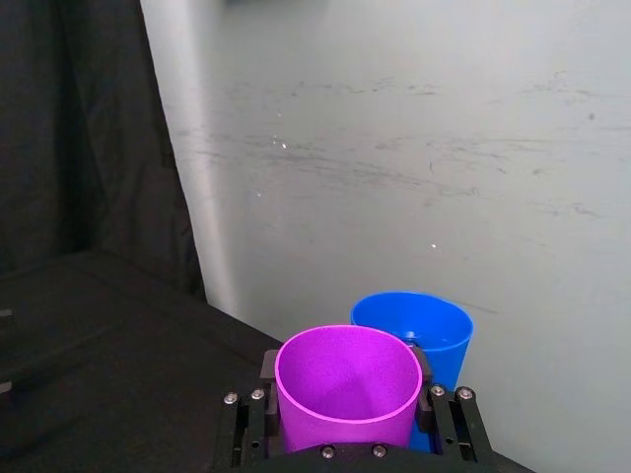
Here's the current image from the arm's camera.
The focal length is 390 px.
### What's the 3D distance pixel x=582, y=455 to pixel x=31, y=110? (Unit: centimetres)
107 centimetres.

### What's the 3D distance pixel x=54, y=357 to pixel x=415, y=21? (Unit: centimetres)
65 centimetres.

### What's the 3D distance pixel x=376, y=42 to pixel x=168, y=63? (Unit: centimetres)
51 centimetres.

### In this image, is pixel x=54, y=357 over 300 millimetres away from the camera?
Yes.

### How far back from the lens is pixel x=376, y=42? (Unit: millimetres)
589 millimetres.

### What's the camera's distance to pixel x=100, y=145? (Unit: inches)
31 inches.

